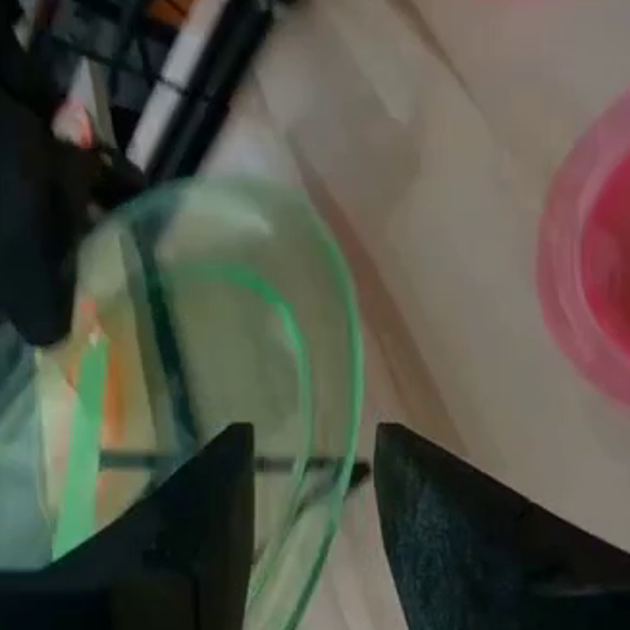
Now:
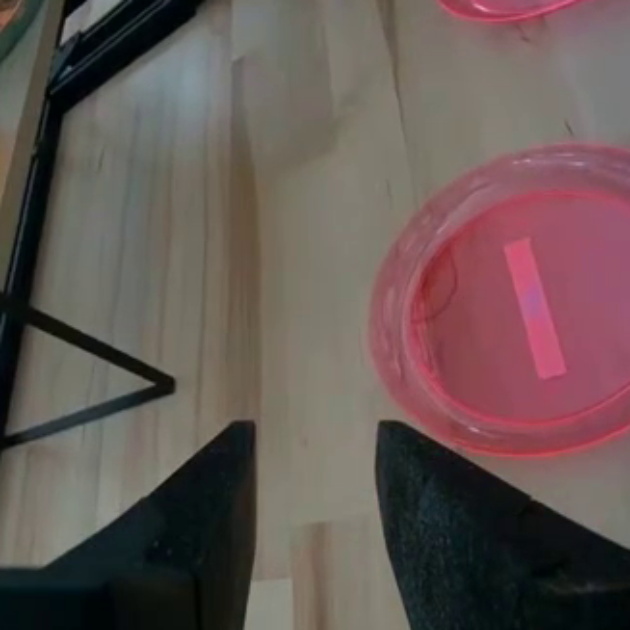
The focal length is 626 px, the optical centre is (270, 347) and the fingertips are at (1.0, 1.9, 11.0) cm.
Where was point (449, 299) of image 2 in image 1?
[624, 264]
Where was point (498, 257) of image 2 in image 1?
out of view
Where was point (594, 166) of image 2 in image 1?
out of view
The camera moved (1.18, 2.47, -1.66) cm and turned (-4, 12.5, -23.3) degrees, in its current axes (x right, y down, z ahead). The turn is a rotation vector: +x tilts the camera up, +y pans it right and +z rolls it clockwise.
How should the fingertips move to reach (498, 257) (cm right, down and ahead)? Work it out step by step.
Match in image 1: out of view, so can't triangulate
Depth ≈ 31.7 cm
Right of the camera = (x - centre x) * depth / focal length = (498 - 270) * 31.7 / 626 = 11.5 cm
Down from the camera = (y - centre y) * depth / focal length = (257 - 347) * 31.7 / 626 = -4.6 cm
From the fingertips = (right, down, depth) - fingertips = (11.5, -4.6, 31.7) - (1.0, 1.9, 11.0) = (10.5, -6.5, 20.7) cm
Between the fingers? no
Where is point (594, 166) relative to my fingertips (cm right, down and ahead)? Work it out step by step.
Match in image 1: out of view, so can't triangulate
Depth ≈ 30.3 cm
Right of the camera ≈ 15.9 cm
Down from the camera ≈ -8.9 cm
From the fingertips = (right, down, depth) - fingertips = (15.9, -8.9, 30.3) - (1.0, 1.9, 11.0) = (14.9, -10.8, 19.3) cm
Between the fingers? no
